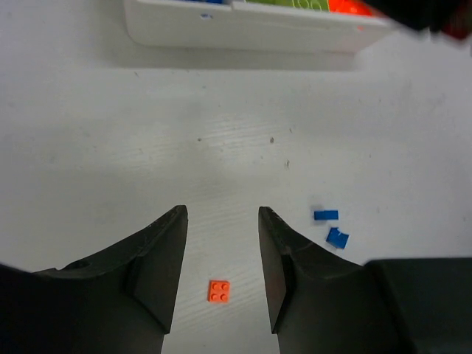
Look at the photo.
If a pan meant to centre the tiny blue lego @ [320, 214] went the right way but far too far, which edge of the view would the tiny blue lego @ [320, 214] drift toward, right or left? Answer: left
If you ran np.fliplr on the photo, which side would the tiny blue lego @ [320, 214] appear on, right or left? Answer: left
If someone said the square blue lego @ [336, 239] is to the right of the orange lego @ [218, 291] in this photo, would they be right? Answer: yes
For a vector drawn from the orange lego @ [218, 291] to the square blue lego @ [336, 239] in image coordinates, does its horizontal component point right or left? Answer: right
